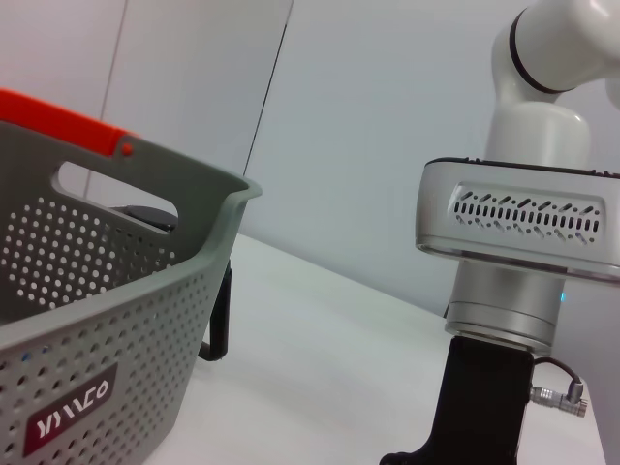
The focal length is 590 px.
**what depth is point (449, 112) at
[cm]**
85.4 cm from the camera.

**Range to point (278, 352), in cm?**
I'd say 59.9 cm.

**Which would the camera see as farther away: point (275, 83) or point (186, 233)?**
point (275, 83)

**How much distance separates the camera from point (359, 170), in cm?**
90.6 cm.

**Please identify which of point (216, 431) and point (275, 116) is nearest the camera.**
Should be point (216, 431).

